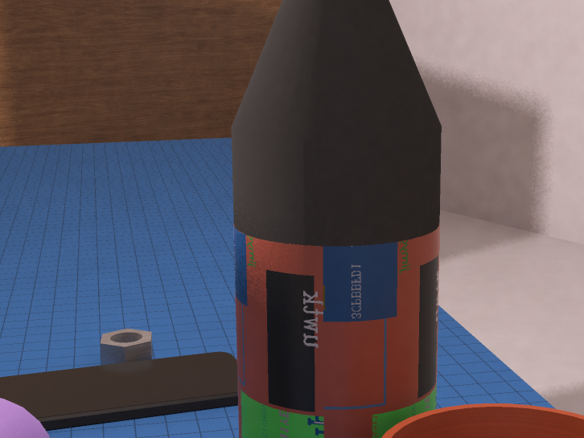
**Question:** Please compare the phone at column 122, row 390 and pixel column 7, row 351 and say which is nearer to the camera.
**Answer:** the phone at column 122, row 390

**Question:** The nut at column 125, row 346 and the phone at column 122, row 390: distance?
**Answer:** about 5.2cm

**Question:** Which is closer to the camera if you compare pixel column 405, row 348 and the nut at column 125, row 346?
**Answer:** pixel column 405, row 348

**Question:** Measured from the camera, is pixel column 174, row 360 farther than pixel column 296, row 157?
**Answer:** yes

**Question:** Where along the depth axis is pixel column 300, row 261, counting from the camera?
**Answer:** about 34.8cm

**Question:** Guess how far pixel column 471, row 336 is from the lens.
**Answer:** about 70.9cm

